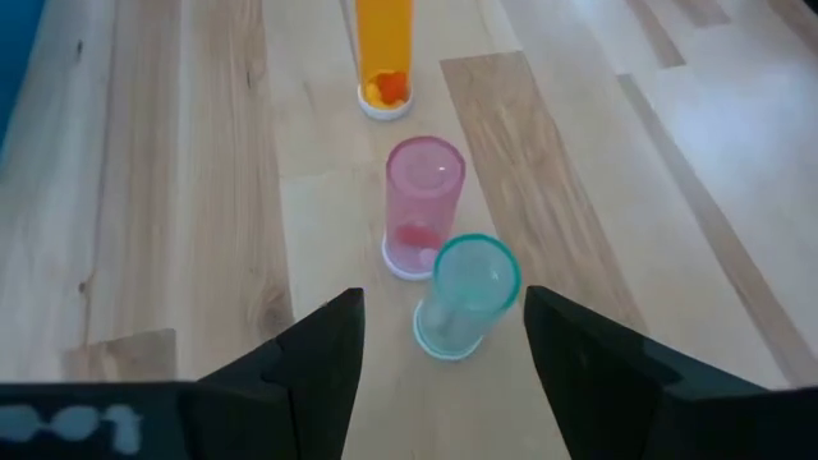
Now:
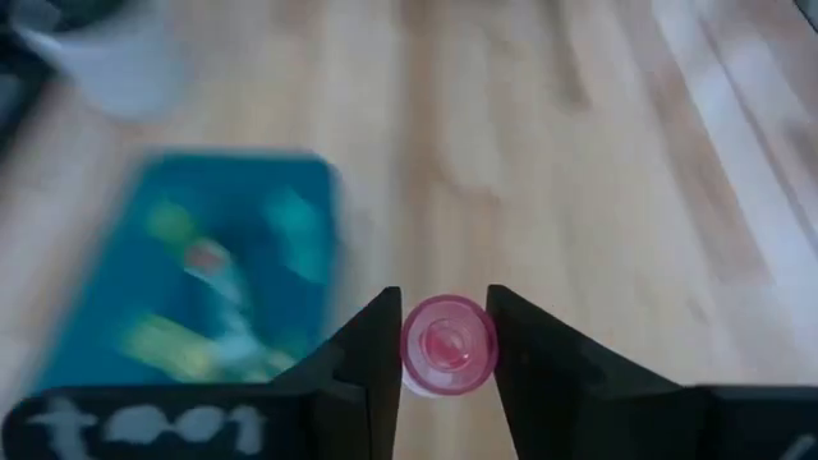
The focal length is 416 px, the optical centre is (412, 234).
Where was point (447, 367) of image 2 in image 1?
moved
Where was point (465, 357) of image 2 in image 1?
moved
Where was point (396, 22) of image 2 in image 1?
out of view
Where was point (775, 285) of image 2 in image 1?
out of view
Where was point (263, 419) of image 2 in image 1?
on the gripper
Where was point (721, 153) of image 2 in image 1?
out of view
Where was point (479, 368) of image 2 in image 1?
moved
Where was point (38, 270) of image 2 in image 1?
out of view
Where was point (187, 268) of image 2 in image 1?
out of view
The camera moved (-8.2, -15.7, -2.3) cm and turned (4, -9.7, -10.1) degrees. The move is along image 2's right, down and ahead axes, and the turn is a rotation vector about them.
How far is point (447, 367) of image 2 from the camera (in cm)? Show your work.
In image 1: it moved, so can't triangulate
Depth: about 9.0 cm
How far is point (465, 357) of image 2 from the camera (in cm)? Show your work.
In image 1: it moved, so can't triangulate
Depth: about 9.1 cm
